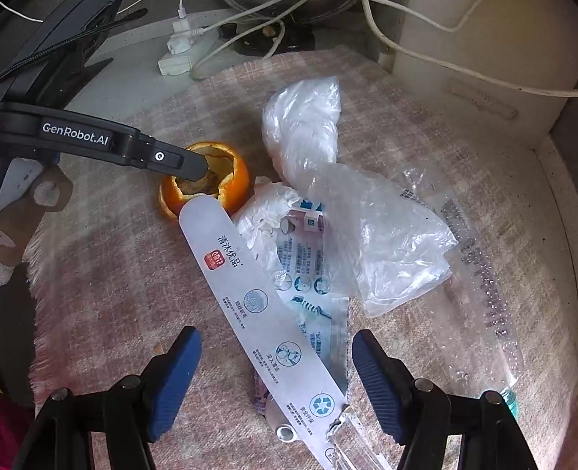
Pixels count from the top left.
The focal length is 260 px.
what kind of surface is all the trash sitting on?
It's sitting on a worn, faded pinkish-brown cloth.
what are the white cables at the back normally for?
carrying power or data
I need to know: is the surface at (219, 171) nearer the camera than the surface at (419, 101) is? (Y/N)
Y
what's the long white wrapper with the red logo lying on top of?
It's lying on top of a blue and white printed wrapper.
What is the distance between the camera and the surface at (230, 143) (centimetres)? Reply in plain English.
It's 22 cm away.
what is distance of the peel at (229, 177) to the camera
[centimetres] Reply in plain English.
Close to 15 cm.
